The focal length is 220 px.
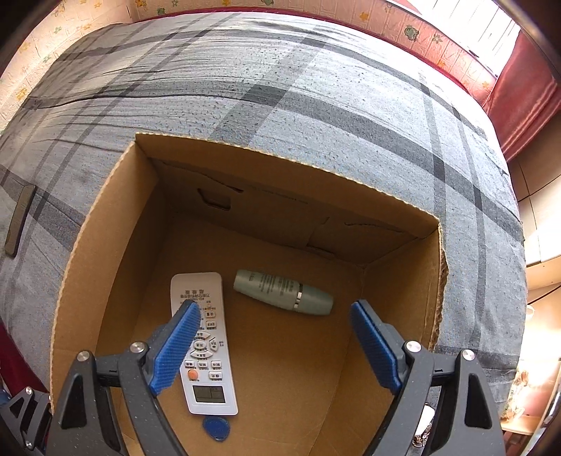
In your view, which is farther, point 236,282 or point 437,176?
point 437,176

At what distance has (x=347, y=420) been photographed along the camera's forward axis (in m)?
0.126

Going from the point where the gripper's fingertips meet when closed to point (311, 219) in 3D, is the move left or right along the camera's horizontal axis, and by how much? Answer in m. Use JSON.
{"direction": "right", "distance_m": 0.024}

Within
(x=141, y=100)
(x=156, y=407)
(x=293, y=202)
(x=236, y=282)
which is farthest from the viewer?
(x=141, y=100)

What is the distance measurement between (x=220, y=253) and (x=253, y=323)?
0.074 meters

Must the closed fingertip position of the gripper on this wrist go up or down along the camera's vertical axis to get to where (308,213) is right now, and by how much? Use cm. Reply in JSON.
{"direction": "up", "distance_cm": 5.7}

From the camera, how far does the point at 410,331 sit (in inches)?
4.32

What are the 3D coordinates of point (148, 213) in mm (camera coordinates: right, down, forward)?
(-104, -24, 152)

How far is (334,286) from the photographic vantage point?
203mm

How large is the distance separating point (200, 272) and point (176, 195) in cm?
7.6

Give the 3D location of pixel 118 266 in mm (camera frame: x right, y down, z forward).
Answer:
(-111, 16, 122)

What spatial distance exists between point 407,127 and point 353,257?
0.946 ft

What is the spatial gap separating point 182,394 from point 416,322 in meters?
0.209

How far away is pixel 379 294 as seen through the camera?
0.167m

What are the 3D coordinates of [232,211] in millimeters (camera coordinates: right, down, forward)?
(-37, -27, 178)

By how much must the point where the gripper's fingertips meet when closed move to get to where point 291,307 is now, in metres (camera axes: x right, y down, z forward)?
(0.012, 0.018, 0.049)

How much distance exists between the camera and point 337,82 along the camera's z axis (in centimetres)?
30.7

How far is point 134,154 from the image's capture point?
0.114 metres

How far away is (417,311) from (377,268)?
3.05 inches

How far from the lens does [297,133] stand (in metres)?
0.256

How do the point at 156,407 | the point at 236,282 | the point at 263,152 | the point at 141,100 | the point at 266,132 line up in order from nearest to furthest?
the point at 156,407
the point at 263,152
the point at 236,282
the point at 266,132
the point at 141,100

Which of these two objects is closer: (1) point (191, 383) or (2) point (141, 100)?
(1) point (191, 383)

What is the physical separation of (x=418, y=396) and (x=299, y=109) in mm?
334

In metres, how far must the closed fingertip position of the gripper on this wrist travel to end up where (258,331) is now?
0.073

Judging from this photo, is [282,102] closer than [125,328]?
No

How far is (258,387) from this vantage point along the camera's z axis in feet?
0.551

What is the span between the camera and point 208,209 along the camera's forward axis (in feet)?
0.616
